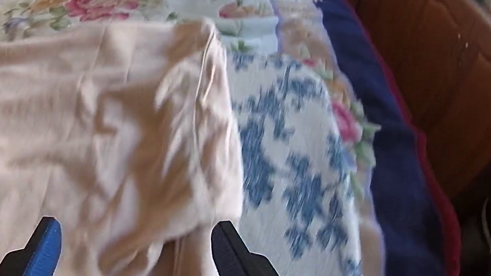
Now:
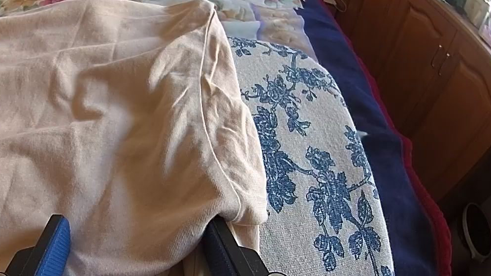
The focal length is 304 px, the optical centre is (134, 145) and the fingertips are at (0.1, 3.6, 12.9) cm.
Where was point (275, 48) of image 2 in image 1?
[270, 61]
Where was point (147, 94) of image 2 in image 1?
[154, 113]
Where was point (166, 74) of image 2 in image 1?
[169, 94]
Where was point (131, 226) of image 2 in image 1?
[135, 219]
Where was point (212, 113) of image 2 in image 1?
[203, 128]
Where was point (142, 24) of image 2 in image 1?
[151, 47]
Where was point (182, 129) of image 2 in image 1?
[177, 143]
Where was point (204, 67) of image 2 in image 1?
[200, 87]
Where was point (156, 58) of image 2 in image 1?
[161, 82]
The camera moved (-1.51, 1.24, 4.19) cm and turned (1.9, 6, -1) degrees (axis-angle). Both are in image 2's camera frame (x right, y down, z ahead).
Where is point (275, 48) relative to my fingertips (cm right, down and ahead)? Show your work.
Match in image 1: (270, 61)
Lens distortion: noticeable, but triangulation still works here
Without the rotation = (270, 61) rotated by (-1.9, -6, 1) degrees = (234, 77)
Disparity in x = 234 - 275 = -41 px
Pixels from centre = 234 - 134 = 100 px
Depth = (focal length × move right - pixels from centre × move ahead) / disparity = (304 × (-1.51) - 100 × 4.19) / (-41) = (-459.04 - 419) / (-41) = -878.04 / (-41) = 21.4 cm
Right of the camera ≈ 11.2 cm
Down from the camera ≈ -7.7 cm
Offset = (right, down, depth) - fingertips = (11.2, -7.7, 21.4) - (0.1, 3.6, 12.9) = (11.1, -11.3, 8.5) cm
If I closed now, would that point be between the fingertips? no
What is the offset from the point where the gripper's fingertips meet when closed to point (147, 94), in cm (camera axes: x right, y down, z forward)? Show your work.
Match in image 1: (154, 113)
Lens distortion: small
Without the rotation = (154, 113) rotated by (-1.9, -6, 1) degrees = (123, 123)
Disparity in y = 123 - 94 = 29 px
Pixels from centre = 123 - 145 = -22 px
Depth = (focal length × move down - pixels from centre × move ahead) / disparity = (304 × 1.24 - (-22) × 4.19) / 29 = (376.96 - (-92.18)) / 29 = 469.14 / 29 = 16.2 cm
Right of the camera = (x - centre x) × depth / focal length = (147 - 134) × 16.2 / 304 = 0.7 cm
Down from the camera = (y - centre y) × depth / focal length = (94 - 145) × 16.2 / 304 = -2.7 cm
Offset = (right, down, depth) - fingertips = (0.7, -2.7, 16.2) - (0.1, 3.6, 12.9) = (0.6, -6.3, 3.3) cm
If I closed now, would that point be between the fingertips? no
